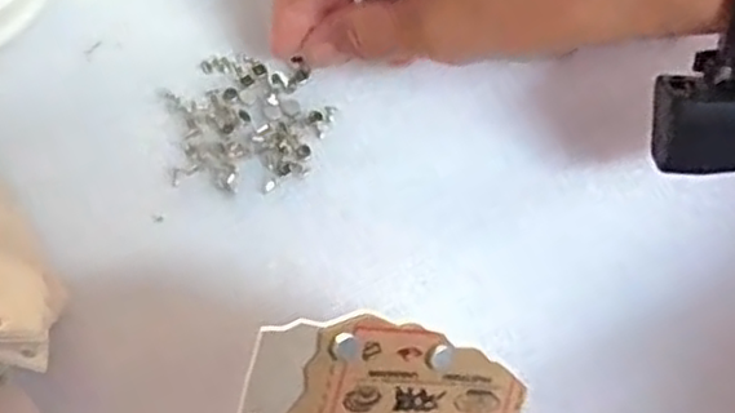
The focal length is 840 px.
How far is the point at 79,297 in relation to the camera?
0.285m

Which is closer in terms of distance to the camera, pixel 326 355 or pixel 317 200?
pixel 326 355

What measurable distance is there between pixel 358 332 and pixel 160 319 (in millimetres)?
109

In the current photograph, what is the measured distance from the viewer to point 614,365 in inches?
12.25

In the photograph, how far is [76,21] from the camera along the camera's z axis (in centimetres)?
33.9

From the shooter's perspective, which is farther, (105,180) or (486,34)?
(105,180)

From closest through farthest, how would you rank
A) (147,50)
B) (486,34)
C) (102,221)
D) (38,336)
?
(38,336)
(486,34)
(102,221)
(147,50)

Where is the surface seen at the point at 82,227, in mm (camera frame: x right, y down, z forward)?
(-105, 8, 299)

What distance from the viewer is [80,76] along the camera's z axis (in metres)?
0.329

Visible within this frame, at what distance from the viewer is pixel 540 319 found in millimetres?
313

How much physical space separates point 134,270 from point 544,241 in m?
0.150

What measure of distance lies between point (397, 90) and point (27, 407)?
0.182 metres

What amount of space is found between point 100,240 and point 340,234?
0.088 metres

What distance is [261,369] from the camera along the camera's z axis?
0.198 m

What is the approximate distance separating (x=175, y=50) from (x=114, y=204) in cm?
7.2

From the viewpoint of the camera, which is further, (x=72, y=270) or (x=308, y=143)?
(x=308, y=143)

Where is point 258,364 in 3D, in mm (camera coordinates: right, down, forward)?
(-26, 37, 197)

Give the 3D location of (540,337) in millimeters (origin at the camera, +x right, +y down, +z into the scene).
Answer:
(60, 46, 311)

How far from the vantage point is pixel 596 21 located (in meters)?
0.263

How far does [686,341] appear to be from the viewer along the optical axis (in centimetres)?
31.4

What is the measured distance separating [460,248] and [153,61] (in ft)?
0.469

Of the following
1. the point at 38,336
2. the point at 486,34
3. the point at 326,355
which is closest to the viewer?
the point at 326,355

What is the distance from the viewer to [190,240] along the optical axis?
30.4 cm
